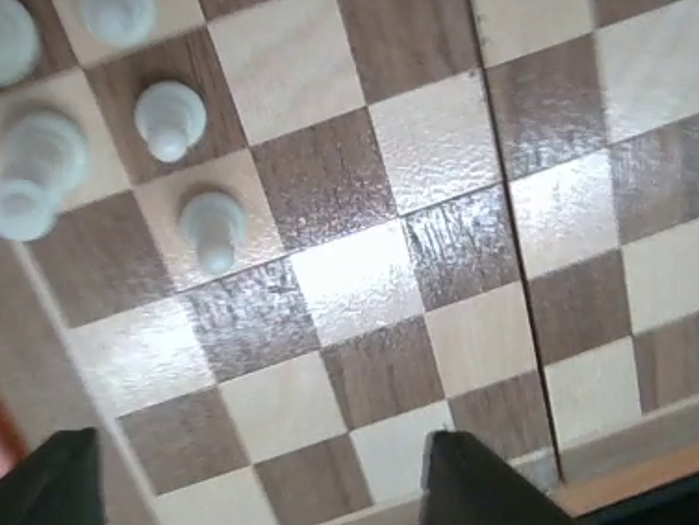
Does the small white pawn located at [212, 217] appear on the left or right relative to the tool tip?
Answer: left
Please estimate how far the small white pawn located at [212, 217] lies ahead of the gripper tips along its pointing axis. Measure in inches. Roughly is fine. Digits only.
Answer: 3
